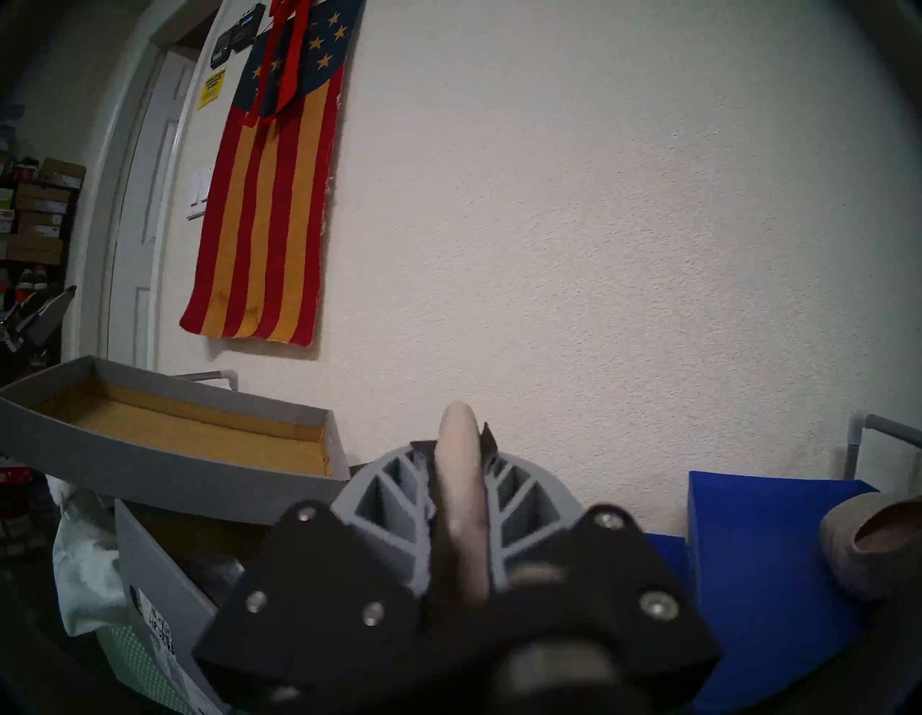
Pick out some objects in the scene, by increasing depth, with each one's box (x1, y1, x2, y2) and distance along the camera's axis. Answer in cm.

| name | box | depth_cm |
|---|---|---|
| gray shoebox | [115, 499, 230, 714] | 18.1 |
| American flag | [180, 0, 362, 347] | 61.4 |
| black wall device | [210, 26, 236, 69] | 71.6 |
| yellow sign | [197, 68, 225, 110] | 73.8 |
| white door | [107, 51, 195, 367] | 126.0 |

